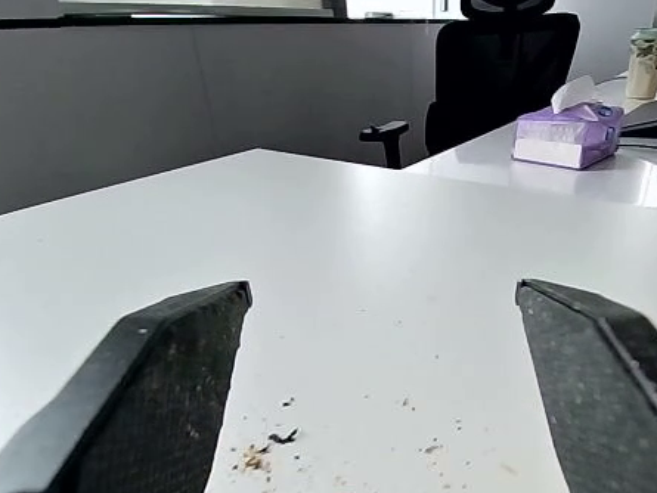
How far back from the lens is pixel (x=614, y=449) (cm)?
5.8cm

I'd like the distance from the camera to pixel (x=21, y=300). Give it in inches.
13.3in

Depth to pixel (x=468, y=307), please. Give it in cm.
27.7cm

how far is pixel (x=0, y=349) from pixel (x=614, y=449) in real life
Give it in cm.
32.7cm

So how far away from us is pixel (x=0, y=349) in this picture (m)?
0.285m

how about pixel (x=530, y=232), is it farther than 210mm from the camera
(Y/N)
Y

